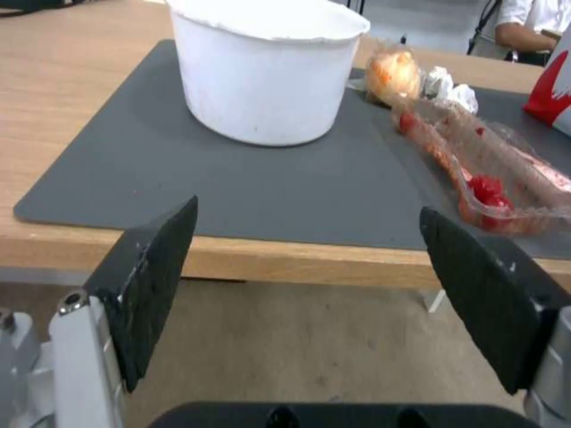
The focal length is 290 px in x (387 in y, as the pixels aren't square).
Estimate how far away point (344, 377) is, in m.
1.07
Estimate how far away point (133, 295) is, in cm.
8.0
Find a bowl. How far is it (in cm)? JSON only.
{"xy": [264, 71], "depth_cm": 27.2}
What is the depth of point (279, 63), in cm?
26.9
